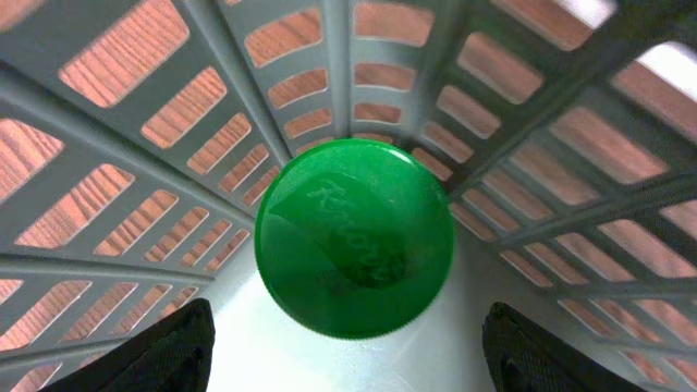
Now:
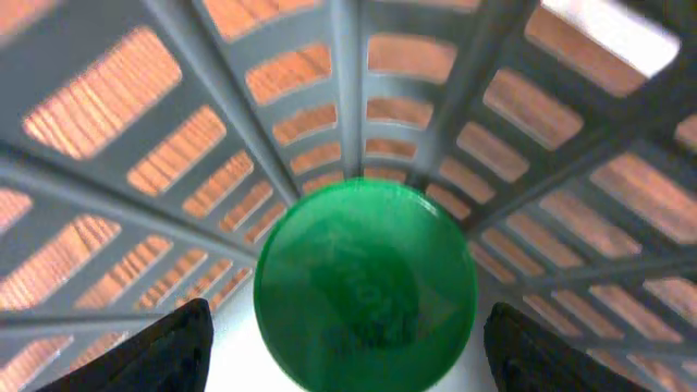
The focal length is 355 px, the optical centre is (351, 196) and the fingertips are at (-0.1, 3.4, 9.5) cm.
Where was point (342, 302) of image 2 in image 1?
[333, 249]
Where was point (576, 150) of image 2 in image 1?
[539, 103]
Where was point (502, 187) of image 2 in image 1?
[479, 146]
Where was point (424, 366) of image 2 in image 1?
[406, 298]
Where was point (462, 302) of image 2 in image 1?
[439, 245]
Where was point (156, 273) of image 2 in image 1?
[165, 226]
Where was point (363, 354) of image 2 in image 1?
[353, 292]
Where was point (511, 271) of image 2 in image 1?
[490, 229]
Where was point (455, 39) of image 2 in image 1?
[431, 5]
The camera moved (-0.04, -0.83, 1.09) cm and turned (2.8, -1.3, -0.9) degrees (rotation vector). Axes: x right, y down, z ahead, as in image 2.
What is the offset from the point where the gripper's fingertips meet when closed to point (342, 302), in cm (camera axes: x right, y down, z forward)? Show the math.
Match in image 1: (333, 249)
Lens distortion: small
Corrected for the turn = (333, 249) rotated by (-2.8, 1.3, 0.9) degrees = (340, 267)
Shift in y = 267 - 302 = -35 px
Pixels from centre = 267 - 196 = 71 px
Depth = (focal length * move down - pixels from centre * move ahead) / shift = (355 * (-0.83) - 71 * 1.09) / (-35) = (-294.65 - 77.39) / (-35) = -372.04 / (-35) = 10.6 cm
Right of the camera = (x - centre x) * depth / focal length = (342 - 351) * 10.6 / 355 = -0.3 cm
Down from the camera = (y - centre y) * depth / focal length = (302 - 196) * 10.6 / 355 = 3.2 cm
From the fingertips = (right, down, depth) - fingertips = (-0.3, 3.2, 10.6) - (-0.1, 3.4, 9.5) = (-0.2, -0.2, 1.1) cm
Between the fingers? maybe
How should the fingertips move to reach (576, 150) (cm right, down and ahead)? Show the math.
Match in image 1: (539, 103)
Lens distortion: small
Corrected for the turn = (539, 103) rotated by (-2.8, 1.3, 0.9) degrees = (549, 123)
Shift in x = 549 - 576 = -27 px
Pixels from centre = 549 - 351 = 198 px
Depth = (focal length * move right - pixels from centre * move ahead) / shift = (355 * (-0.04) - 198 * 1.09) / (-27) = (-14.2 - 215.82) / (-27) = -230.02 / (-27) = 8.5 cm
Right of the camera = (x - centre x) * depth / focal length = (576 - 351) * 8.5 / 355 = 5.4 cm
Down from the camera = (y - centre y) * depth / focal length = (150 - 196) * 8.5 / 355 = -1.1 cm
From the fingertips = (right, down, depth) - fingertips = (5.4, -1.1, 8.5) - (-0.1, 3.4, 9.5) = (5.5, -4.5, -1.0) cm
Between the fingers? no
